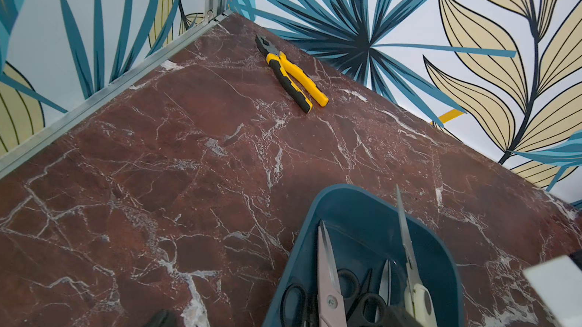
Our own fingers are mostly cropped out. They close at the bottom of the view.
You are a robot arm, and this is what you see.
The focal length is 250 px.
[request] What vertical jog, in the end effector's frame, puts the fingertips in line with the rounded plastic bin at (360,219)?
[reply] 83 mm down.
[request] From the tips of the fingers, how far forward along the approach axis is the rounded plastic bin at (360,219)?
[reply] Roughly 175 mm.
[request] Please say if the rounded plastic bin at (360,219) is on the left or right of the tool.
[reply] Right.
